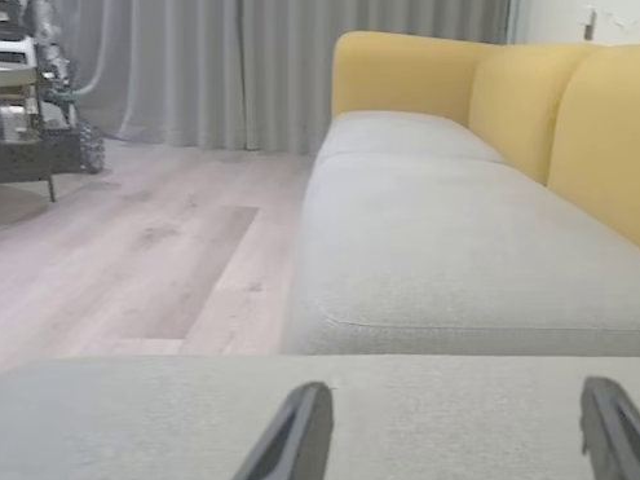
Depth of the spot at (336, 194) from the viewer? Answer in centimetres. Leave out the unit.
121.3
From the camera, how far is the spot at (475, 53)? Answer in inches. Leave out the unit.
114.3
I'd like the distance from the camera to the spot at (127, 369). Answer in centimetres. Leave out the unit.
50.7
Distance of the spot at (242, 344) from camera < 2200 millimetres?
Yes.
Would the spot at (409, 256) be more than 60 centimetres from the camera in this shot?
Yes.
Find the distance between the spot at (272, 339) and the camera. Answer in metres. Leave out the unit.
1.446
